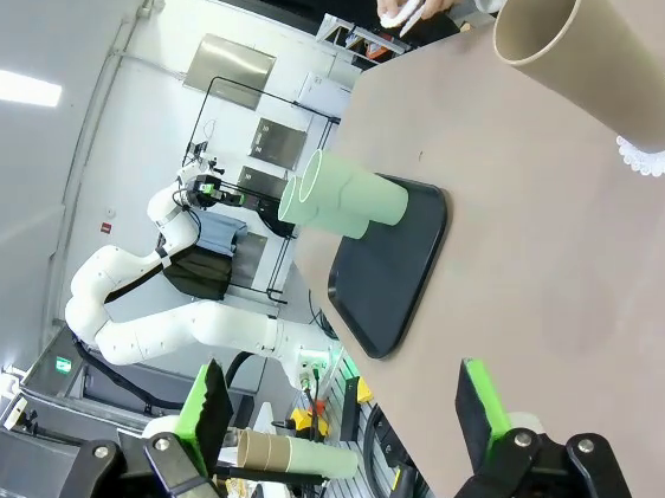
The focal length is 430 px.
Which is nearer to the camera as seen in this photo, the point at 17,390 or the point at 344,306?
the point at 344,306

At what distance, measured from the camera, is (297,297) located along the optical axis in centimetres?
409.2

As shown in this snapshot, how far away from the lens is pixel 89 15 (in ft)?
8.471

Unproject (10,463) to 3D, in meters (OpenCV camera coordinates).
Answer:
(-2.738, 1.802, 2.563)

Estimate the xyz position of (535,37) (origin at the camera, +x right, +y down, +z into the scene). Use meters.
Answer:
(0.151, -0.159, 0.270)

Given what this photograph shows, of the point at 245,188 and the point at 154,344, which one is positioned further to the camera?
the point at 245,188

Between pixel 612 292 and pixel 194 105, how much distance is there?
434.6cm

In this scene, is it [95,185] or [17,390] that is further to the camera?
[95,185]

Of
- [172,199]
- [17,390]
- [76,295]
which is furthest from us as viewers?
[17,390]

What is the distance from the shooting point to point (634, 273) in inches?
10.74

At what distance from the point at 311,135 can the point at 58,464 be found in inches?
158.74

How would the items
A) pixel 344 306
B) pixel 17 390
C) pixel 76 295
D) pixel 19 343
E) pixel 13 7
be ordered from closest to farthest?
pixel 344 306 → pixel 76 295 → pixel 13 7 → pixel 17 390 → pixel 19 343

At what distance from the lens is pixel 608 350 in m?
0.276

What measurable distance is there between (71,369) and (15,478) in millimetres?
1971

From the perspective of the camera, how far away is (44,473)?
2676mm

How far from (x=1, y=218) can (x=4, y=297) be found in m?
0.785

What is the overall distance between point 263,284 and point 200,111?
194.1 centimetres

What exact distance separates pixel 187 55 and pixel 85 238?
2.175 metres

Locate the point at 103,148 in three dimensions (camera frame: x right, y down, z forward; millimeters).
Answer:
(-2334, -1028, 3879)

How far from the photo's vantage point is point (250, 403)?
15.436 ft

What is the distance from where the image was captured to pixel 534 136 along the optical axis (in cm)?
42.8

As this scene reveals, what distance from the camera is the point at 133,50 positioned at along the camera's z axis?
372.7cm

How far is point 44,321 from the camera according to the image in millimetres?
3978
